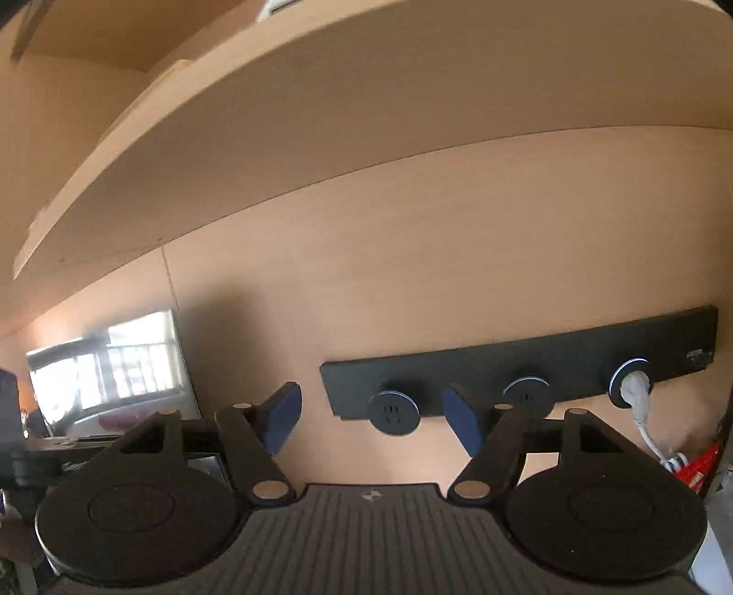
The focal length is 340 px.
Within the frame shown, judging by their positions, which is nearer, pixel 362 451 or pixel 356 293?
pixel 356 293

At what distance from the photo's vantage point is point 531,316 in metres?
0.27

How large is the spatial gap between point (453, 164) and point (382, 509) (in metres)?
0.26

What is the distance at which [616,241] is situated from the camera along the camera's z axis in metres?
0.23

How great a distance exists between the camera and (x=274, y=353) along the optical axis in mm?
370

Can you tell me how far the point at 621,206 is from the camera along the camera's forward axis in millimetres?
215

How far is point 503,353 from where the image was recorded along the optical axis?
0.28m

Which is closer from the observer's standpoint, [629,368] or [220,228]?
[629,368]

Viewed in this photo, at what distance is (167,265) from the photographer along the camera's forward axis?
1.293 feet

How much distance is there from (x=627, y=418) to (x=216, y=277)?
0.48 metres

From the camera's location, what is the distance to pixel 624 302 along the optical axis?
23.5 cm

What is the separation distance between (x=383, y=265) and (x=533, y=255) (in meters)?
0.13

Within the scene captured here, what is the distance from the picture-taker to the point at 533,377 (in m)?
0.27

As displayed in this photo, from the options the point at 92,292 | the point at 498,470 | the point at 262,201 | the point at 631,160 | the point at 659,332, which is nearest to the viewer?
the point at 498,470

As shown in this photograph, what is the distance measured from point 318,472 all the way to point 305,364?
0.16 meters

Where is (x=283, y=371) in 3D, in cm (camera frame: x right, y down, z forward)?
(-10.0, 7.3, 37.3)

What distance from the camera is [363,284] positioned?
12.22 inches

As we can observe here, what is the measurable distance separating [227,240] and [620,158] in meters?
0.39

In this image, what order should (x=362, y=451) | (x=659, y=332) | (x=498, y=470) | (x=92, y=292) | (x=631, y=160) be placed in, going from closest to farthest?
(x=498, y=470), (x=631, y=160), (x=659, y=332), (x=362, y=451), (x=92, y=292)

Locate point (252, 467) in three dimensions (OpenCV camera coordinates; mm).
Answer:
(-25, 33, 62)

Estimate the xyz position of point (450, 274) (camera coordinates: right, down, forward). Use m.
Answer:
(0.066, -0.028, 0.282)

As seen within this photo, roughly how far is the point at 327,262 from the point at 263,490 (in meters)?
0.27

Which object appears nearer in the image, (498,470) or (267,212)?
(498,470)
